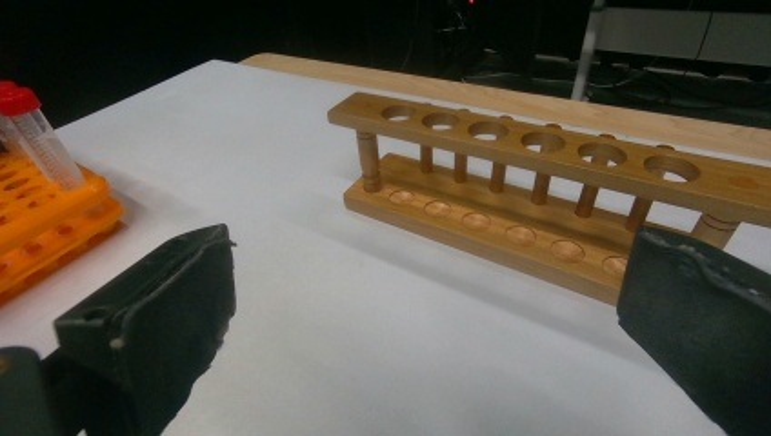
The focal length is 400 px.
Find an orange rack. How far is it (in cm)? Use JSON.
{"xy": [57, 222], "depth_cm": 27.6}
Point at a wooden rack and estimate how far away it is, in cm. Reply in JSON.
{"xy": [553, 237], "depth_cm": 25.4}
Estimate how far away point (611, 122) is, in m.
0.415
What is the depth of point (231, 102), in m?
0.500
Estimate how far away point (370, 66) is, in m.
1.617
